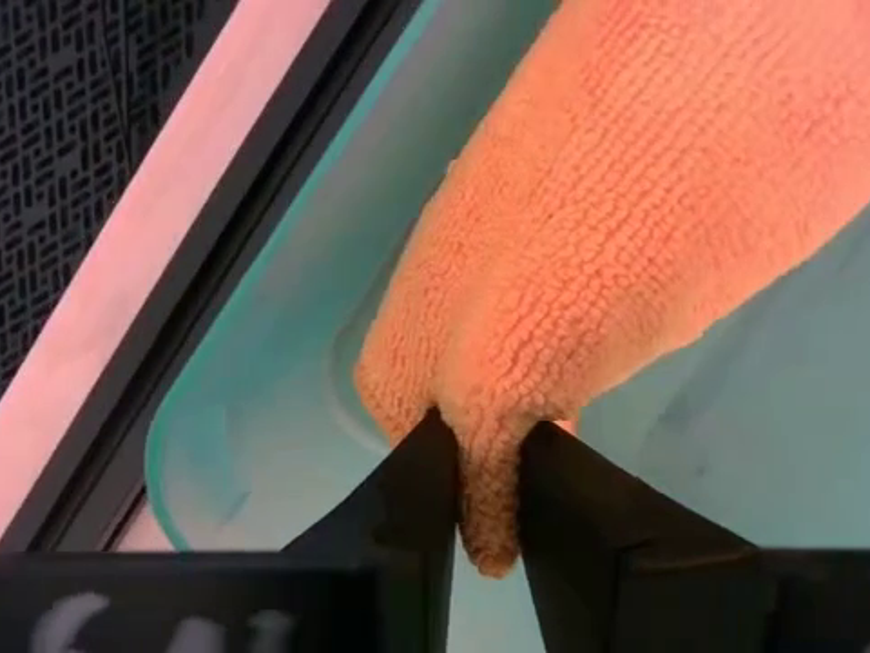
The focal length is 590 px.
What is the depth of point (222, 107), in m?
0.14
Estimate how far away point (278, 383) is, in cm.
14.6
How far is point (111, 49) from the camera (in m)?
0.40
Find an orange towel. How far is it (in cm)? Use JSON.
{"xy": [702, 126], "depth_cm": 10.1}
